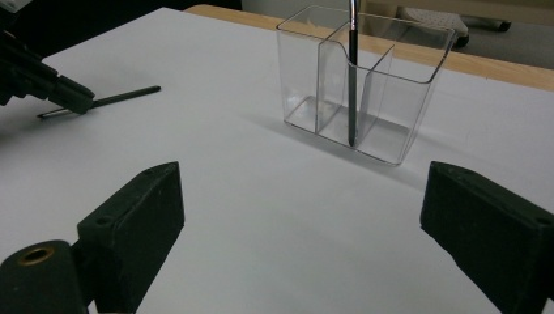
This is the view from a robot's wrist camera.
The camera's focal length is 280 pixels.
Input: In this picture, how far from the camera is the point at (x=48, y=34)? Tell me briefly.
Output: Roughly 1.001 meters.
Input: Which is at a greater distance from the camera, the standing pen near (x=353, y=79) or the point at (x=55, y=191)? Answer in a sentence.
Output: That would be the point at (x=55, y=191).
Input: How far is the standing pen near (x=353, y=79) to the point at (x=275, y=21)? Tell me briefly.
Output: Approximately 0.394 meters.
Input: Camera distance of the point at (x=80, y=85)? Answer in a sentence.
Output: It's roughly 0.336 meters from the lens.
